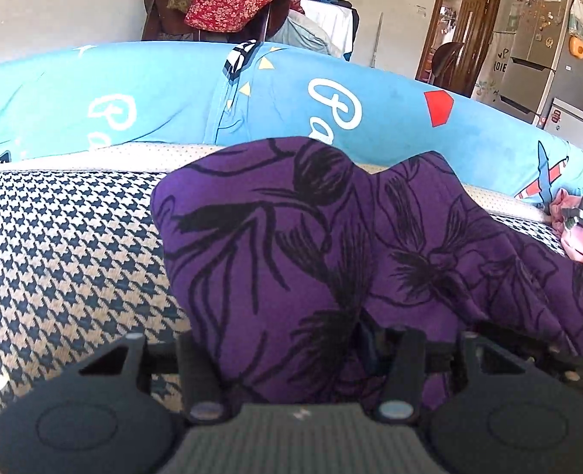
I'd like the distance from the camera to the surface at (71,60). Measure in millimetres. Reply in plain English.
Maybe 364 mm.
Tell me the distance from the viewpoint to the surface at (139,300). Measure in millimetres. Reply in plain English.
That's 261 mm.
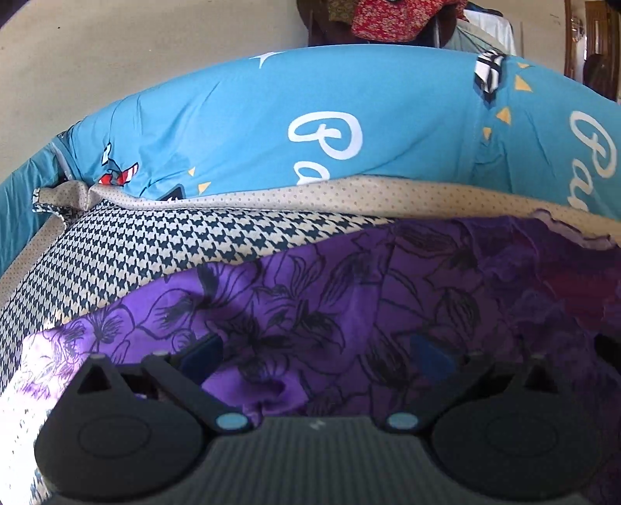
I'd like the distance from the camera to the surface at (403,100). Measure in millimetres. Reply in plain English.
Maybe 253 mm.
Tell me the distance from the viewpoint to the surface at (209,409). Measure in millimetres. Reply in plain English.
That's 64 mm.
